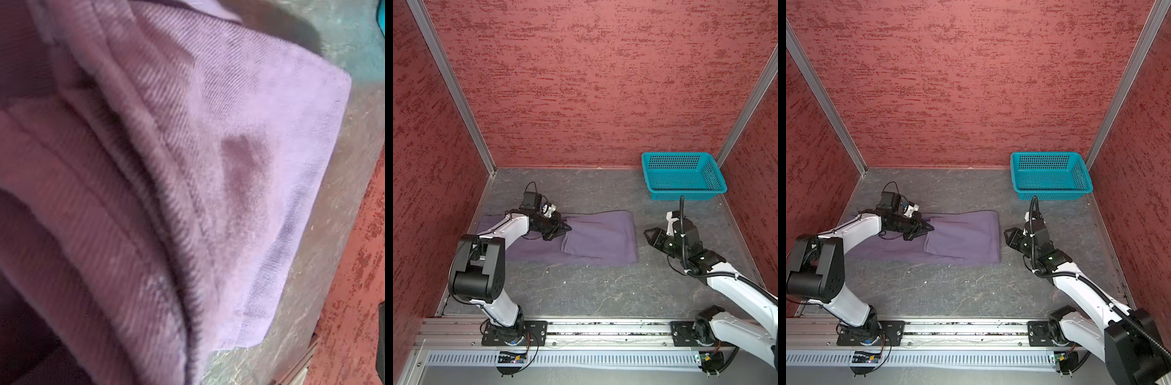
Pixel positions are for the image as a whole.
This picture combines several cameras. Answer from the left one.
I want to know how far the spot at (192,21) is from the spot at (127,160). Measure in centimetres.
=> ~7.2 cm
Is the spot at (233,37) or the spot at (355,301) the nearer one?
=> The spot at (233,37) is in front.
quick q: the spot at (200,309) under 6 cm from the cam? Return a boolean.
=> False
